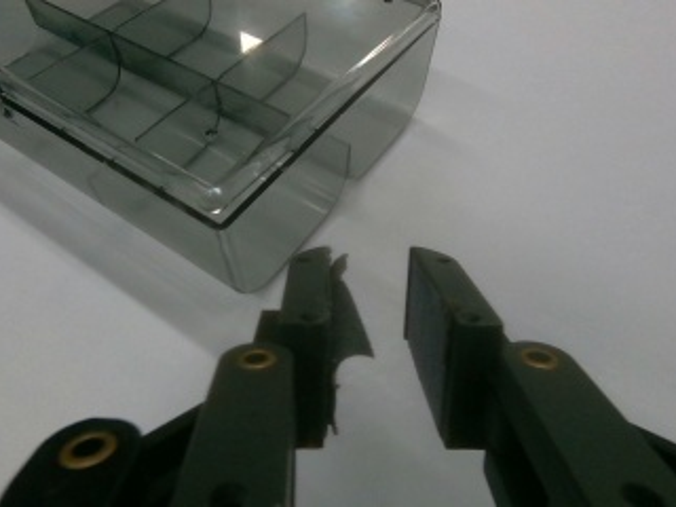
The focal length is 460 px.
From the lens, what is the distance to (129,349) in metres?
0.14

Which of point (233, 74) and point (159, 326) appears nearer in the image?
point (159, 326)

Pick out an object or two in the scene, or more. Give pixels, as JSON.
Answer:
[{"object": "box", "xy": [199, 108]}]

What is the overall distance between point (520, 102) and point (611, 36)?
7.8cm

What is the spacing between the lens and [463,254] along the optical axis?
167 mm

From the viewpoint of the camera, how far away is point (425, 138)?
198mm

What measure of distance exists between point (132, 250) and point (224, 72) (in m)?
0.11

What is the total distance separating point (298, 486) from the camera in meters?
0.12

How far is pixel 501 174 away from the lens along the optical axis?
0.616ft

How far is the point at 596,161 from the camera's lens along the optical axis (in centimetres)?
19.3

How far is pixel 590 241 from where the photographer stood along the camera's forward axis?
0.560ft

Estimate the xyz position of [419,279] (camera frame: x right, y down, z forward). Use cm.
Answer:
(1.7, 0.6, 9.7)

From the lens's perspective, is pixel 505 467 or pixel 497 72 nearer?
pixel 505 467

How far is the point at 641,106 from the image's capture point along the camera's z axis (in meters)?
0.21

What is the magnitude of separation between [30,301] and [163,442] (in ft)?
0.40

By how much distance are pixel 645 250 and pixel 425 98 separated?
0.358 feet

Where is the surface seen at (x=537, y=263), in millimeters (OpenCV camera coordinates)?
(71, 3, 165)
